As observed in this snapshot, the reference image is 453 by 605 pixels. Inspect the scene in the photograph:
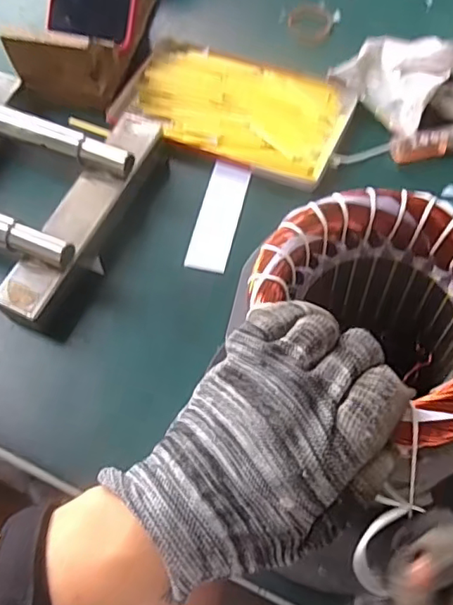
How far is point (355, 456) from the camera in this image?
20.8cm

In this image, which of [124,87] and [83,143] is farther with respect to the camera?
[124,87]

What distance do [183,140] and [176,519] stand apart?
1.162 feet

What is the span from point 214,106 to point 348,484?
1.283 feet

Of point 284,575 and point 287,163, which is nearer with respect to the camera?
point 284,575

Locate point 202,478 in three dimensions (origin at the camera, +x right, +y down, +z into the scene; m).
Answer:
(-0.009, 0.070, 0.216)

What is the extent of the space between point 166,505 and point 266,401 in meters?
0.057

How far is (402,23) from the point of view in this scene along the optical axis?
1.819ft

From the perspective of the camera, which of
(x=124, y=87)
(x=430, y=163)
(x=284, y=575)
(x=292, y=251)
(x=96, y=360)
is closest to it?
(x=292, y=251)

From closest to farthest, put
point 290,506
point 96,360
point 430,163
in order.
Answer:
1. point 290,506
2. point 96,360
3. point 430,163

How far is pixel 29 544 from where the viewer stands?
0.225m

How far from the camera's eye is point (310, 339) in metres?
0.221

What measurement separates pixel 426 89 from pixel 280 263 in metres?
0.297

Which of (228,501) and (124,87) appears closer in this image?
(228,501)

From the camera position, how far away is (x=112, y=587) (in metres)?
0.215

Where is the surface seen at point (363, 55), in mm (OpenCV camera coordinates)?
(126, -224, 517)

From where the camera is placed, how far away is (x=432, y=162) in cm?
47.0

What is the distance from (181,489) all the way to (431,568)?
9.6cm

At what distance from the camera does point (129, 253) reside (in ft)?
1.466

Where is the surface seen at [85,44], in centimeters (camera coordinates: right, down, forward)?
(-11.4, -20.9, 46.8)

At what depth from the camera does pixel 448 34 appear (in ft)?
1.775

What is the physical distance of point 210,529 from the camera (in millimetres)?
213

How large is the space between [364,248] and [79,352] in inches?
8.68
